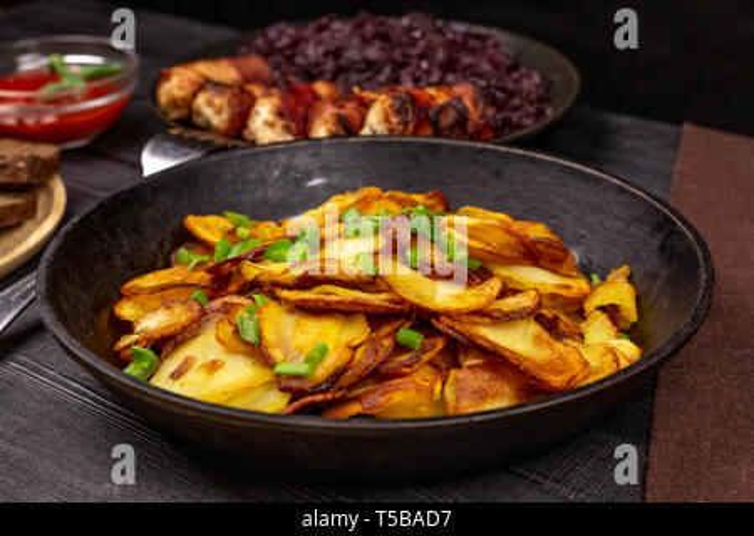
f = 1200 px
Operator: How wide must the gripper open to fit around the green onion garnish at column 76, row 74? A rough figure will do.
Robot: The true width of the green onion garnish at column 76, row 74 is 0.02 meters.
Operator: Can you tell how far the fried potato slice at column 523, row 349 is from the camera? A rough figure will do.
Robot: The distance between the lens and the fried potato slice at column 523, row 349 is 0.39 meters.
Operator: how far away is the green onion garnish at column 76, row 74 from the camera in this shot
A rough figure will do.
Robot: Along the camera's viewing axis, the green onion garnish at column 76, row 74 is 0.68 meters out.
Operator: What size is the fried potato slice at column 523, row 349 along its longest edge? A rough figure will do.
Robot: A ruler laid along the fried potato slice at column 523, row 349 would read about 0.05 meters.
